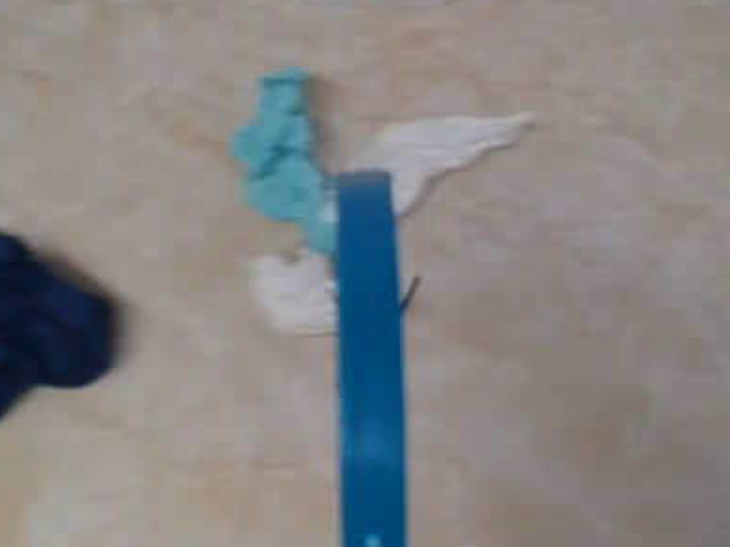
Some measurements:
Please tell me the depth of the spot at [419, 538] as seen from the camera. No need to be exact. ~32 cm
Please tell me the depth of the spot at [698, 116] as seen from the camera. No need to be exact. ~42 cm
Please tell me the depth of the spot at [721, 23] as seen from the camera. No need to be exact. ~46 cm
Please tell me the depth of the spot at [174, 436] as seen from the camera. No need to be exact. ~34 cm
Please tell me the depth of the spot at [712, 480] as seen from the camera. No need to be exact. ~33 cm
